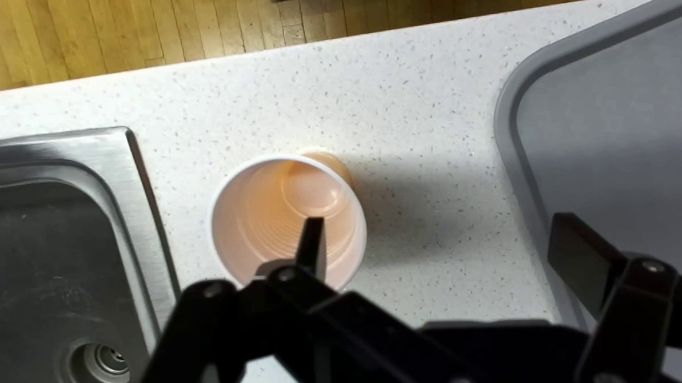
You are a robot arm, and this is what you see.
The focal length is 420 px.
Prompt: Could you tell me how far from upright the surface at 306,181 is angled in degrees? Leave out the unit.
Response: 88

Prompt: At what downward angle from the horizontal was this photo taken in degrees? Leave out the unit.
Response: 74

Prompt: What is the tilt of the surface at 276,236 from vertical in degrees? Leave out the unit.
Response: 5

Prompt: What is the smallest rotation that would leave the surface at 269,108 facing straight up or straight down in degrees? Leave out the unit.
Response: 0

